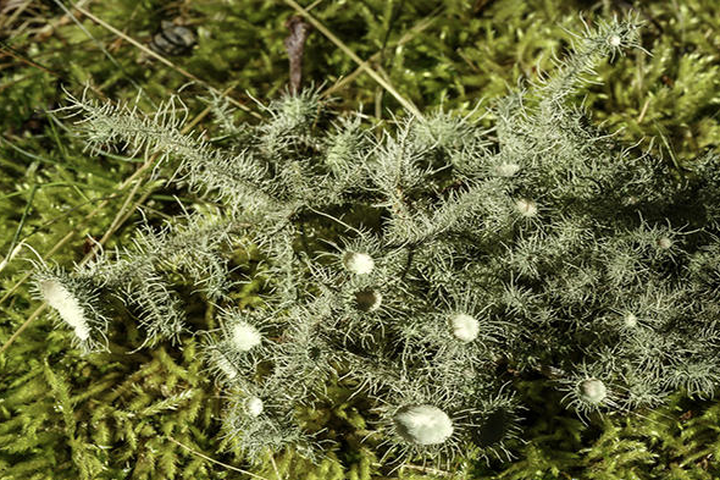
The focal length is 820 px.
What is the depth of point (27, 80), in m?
0.121
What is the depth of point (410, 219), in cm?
8.2
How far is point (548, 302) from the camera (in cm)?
8.6
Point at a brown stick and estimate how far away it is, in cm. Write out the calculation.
Location: (297, 49)
Endpoints: (294, 94), (297, 16)
Apparent size = √((297 - 294)² + (94 - 16)²) = 78 px
Real size ≈ 1.1 cm
Distance = focal length · real size / apparent size = 820 · 1.1 / 78 = 11.6 cm
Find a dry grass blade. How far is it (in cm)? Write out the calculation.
Location: (380, 54)
Endpoints: (324, 95), (442, 7)
Apparent size = √((442 - 324)² + (95 - 7)²) = 147 px
Real size ≈ 2.1 cm
Distance = focal length · real size / apparent size = 820 · 2.1 / 147 = 11.7 cm
